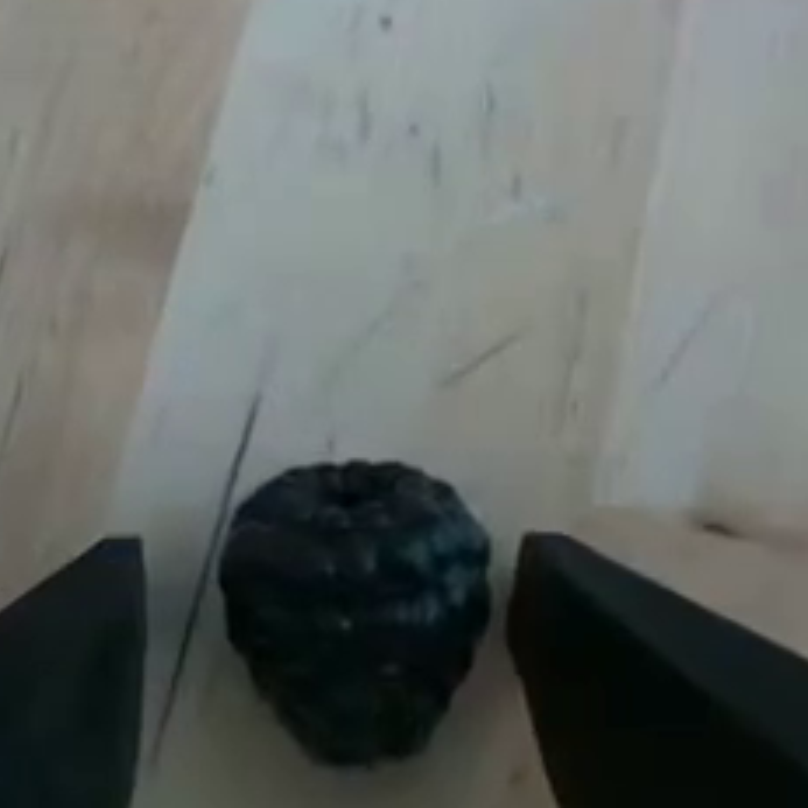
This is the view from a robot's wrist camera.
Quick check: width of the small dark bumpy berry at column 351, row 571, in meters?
approx. 0.02 meters
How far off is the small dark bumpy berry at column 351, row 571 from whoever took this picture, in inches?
approx. 4 inches
